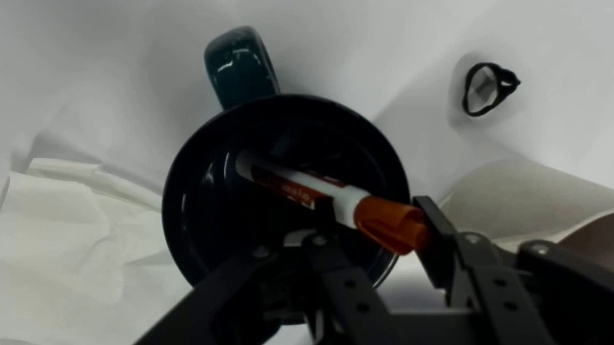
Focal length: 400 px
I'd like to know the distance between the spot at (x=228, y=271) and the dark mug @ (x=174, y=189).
About 71 millimetres, straight-line.

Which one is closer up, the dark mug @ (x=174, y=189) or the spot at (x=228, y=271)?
The nearer one is the spot at (x=228, y=271).

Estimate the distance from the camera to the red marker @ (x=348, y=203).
158 millimetres or so.

